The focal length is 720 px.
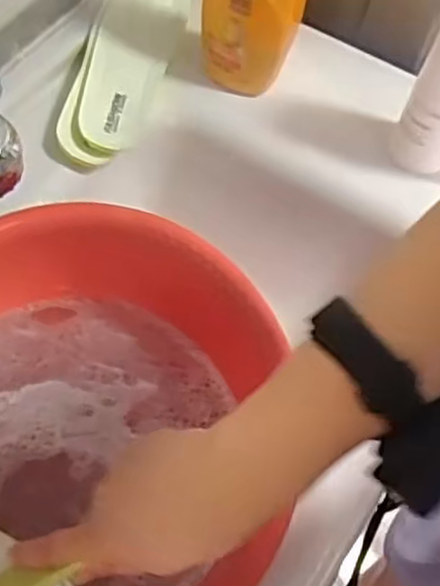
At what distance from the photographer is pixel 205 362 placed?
2.095 feet

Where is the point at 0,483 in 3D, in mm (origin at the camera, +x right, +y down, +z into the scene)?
(-180, 157, 562)

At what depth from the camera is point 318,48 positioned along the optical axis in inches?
31.41

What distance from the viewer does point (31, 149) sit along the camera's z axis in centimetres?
70.5

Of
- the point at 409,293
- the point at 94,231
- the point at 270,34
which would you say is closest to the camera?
the point at 409,293

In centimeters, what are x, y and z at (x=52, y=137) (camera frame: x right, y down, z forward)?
(-16.1, -14.8, 68.2)

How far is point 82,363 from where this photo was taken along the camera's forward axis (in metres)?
0.63

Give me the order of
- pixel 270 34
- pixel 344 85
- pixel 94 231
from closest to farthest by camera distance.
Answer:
pixel 94 231 < pixel 270 34 < pixel 344 85

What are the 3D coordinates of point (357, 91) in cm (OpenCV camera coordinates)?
(13.9, -20.7, 77.7)

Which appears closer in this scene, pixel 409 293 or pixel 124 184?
pixel 409 293

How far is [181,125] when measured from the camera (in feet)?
2.42

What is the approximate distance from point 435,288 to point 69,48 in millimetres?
521

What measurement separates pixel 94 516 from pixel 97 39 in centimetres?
51.4

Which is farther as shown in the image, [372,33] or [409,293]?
[372,33]

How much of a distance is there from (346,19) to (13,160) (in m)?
0.53

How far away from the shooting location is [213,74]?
749 millimetres

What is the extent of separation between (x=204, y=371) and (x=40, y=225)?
7.53 inches

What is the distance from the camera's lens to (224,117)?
754mm

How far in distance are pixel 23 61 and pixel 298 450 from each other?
0.52m

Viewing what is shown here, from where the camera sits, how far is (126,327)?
0.65 metres

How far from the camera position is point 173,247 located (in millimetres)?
574
